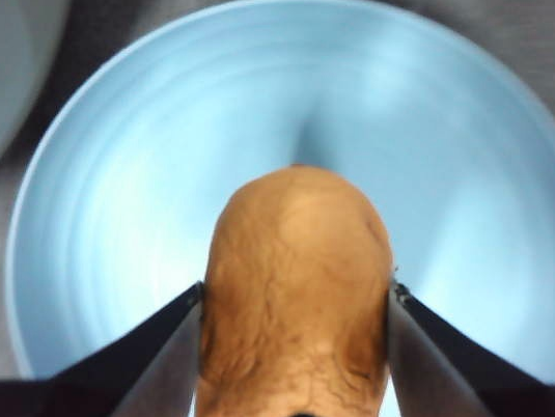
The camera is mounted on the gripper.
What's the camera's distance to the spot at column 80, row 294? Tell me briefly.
About 7.1 in.
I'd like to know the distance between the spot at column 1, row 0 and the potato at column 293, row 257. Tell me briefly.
~3.9 in
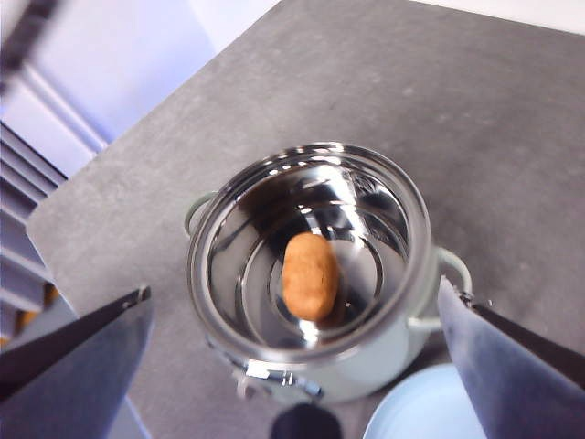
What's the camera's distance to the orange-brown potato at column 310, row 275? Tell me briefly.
About 15.7 in.
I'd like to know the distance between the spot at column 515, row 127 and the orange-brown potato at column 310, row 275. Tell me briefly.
~14.2 in
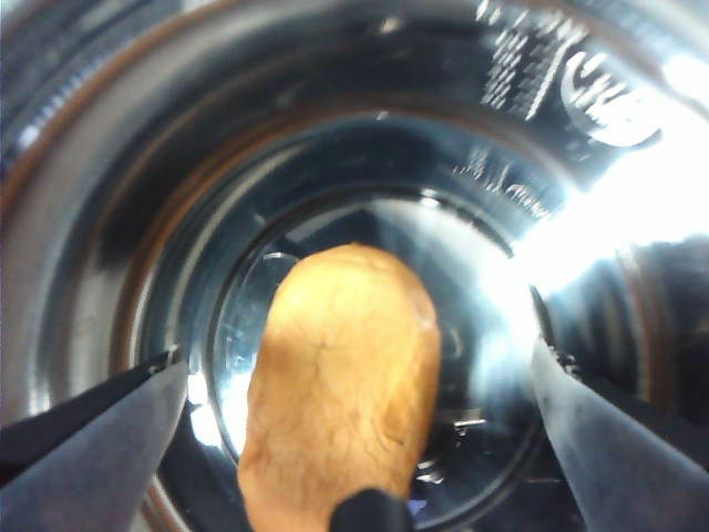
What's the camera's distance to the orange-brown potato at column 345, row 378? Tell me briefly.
About 5.0 in.
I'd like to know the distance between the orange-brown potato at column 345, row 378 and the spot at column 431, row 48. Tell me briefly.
~3.9 in
